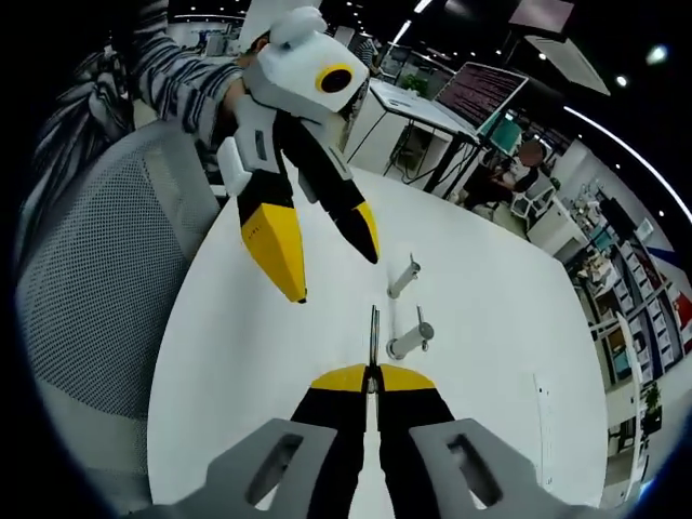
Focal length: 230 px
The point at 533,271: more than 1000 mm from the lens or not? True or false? false
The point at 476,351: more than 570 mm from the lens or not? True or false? false
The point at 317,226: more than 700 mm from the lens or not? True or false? false
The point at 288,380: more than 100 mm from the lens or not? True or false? true
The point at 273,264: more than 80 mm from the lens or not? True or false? true
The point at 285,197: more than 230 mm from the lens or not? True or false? false
